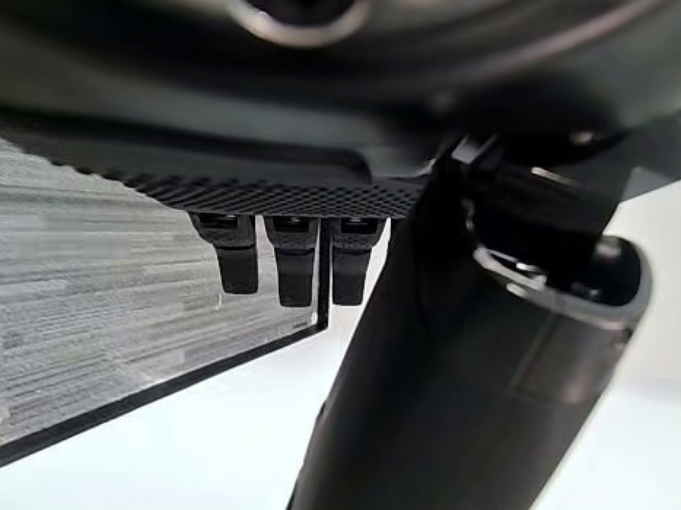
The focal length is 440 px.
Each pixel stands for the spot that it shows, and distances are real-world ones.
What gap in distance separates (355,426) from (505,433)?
0.081 ft

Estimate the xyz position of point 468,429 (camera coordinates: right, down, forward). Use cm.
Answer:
(2.0, 2.7, 6.6)

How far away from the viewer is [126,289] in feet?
2.764

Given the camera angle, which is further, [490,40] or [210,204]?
[210,204]

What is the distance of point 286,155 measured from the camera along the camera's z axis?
6.7 cm

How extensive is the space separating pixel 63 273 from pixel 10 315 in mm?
101

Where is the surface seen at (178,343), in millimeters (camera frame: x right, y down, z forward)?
(-358, 196, 960)

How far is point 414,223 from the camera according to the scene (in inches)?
2.67

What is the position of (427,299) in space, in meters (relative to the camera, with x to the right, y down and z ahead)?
(0.013, 0.007, 0.066)

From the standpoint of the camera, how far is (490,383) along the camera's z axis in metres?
0.063

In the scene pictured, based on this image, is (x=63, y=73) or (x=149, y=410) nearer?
(x=63, y=73)

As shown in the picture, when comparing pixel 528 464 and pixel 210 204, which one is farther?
pixel 210 204

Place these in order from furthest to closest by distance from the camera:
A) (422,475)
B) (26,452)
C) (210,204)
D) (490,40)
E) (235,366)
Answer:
(235,366) → (26,452) → (210,204) → (422,475) → (490,40)

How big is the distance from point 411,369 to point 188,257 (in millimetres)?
974

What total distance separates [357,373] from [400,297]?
0.017 metres

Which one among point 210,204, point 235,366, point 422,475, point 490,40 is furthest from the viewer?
point 235,366

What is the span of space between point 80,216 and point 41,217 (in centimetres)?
6.4

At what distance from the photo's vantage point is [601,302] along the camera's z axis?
0.193 feet

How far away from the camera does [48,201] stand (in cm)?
71.0

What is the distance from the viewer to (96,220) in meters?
0.784

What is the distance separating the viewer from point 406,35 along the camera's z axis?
0.158 feet

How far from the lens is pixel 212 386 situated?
844 mm

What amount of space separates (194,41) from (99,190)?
84.5 centimetres
